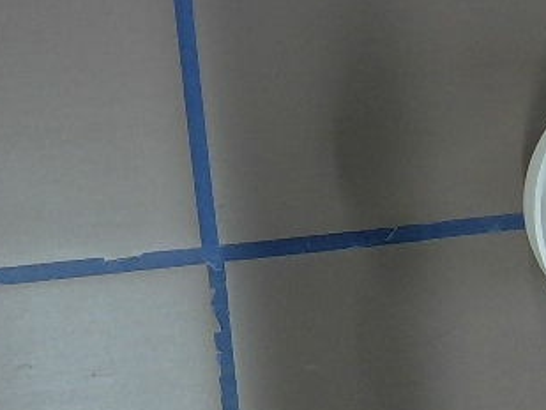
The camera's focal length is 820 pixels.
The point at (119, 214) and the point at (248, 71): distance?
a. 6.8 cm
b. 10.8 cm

b. 10.8 cm

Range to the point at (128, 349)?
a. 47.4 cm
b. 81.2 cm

a. 47.4 cm

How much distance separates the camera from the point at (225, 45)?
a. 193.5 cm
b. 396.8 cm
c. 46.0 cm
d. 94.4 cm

c. 46.0 cm

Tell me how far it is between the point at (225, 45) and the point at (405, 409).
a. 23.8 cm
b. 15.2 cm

a. 23.8 cm

